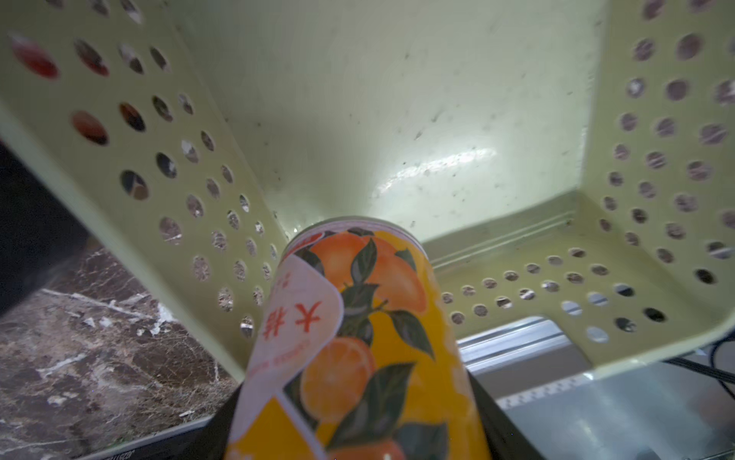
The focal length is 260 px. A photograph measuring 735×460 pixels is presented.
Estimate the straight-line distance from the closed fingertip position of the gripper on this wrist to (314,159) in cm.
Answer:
9.8

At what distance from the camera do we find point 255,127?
127mm

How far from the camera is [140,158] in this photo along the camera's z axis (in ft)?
0.260

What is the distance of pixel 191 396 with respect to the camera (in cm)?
22.6

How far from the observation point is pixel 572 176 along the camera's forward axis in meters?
0.164

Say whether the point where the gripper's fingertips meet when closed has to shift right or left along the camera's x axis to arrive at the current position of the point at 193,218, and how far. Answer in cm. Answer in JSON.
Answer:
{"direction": "left", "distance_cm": 6.2}

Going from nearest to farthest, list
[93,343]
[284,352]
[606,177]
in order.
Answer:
1. [284,352]
2. [606,177]
3. [93,343]

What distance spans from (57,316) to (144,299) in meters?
0.057

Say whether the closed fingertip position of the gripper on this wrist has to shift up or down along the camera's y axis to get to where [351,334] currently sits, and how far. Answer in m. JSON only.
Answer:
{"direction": "up", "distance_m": 0.025}

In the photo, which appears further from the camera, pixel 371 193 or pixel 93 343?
pixel 93 343

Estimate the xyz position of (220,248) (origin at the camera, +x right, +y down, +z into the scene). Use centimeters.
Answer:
(-5.7, 0.7, 10.3)

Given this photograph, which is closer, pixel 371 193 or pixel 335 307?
pixel 335 307

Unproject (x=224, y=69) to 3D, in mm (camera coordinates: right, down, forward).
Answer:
(-61, -66, 114)

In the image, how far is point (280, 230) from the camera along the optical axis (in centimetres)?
15.4

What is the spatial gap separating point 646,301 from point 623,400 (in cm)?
32.6

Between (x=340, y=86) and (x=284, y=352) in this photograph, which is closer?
(x=284, y=352)

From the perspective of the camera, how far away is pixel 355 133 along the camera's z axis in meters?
0.134

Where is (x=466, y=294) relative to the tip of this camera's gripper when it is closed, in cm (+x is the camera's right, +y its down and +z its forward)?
(7.1, -0.9, 7.9)

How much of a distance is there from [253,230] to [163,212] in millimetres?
48

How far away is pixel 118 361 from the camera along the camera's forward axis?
19.5 cm

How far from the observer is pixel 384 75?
0.124 meters

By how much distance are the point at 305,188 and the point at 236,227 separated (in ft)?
0.140

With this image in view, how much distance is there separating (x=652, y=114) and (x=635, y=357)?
0.109 metres

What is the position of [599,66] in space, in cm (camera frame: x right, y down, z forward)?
(12.4, -7.9, 13.3)

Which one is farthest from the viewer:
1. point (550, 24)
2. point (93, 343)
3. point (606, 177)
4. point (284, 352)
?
point (93, 343)

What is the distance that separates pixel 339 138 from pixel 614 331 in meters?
0.173

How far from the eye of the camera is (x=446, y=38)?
0.392 feet
